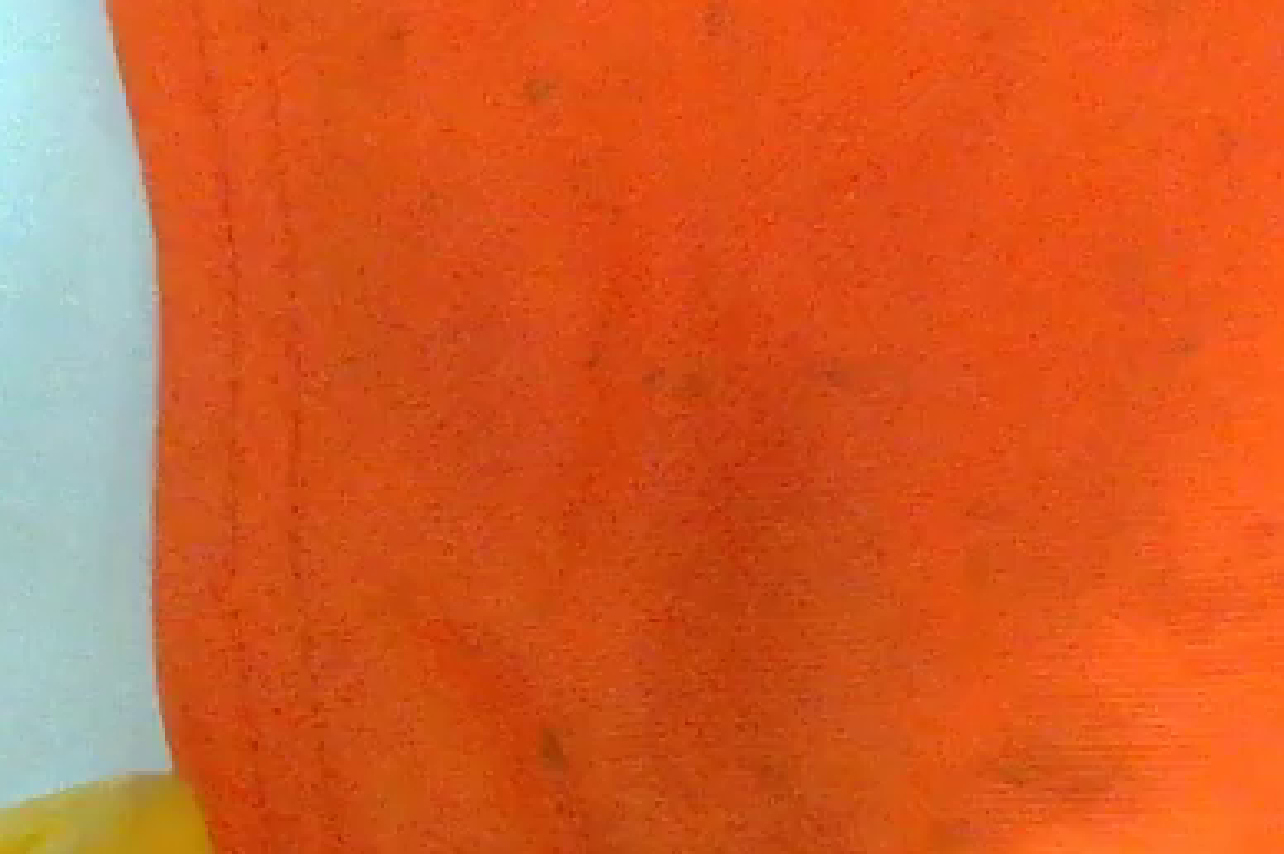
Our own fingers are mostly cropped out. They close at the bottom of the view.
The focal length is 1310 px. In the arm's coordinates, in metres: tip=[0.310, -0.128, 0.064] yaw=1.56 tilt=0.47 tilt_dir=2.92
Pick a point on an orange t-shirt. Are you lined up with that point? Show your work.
Orange t-shirt: pixel (974, 183)
Spot straight below the gripper: (708, 682)
Gap right in the picture ≈ 0.030 m
Gap up in the picture ≈ 0.054 m
Picture right, in the arm's axes = (cos(yaw), sin(yaw)) = (cos(1.56), sin(1.56)) = (0.011, 1.000)
Picture up, in the arm's axes = (-sin(yaw), cos(yaw)) = (-1.000, 0.011)
Move = gap right · picture right + gap up · picture up = 0.030 · (0.011, 1.000) + 0.054 · (-1.000, 0.011) = (-0.054, 0.031) m
Goal = tip + move = (0.310, -0.128) + (-0.054, 0.031) = (0.256, -0.097) m
Distance to move = √((-0.054)² + 0.031²) = 0.062 m
Lined up (within 0.02 m)? 0.062 ≥ 0.02, so no
